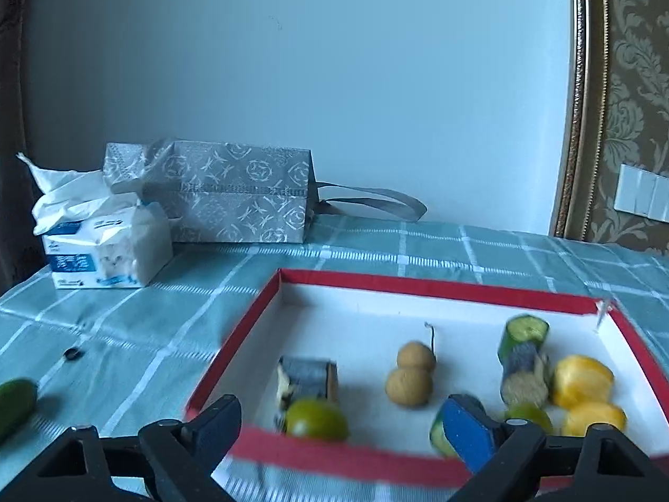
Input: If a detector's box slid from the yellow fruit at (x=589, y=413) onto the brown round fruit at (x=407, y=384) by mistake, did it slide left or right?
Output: left
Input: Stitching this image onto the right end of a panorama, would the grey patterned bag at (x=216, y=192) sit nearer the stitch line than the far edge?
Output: yes
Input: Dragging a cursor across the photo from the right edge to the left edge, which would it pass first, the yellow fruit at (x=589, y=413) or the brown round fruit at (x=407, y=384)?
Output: the yellow fruit
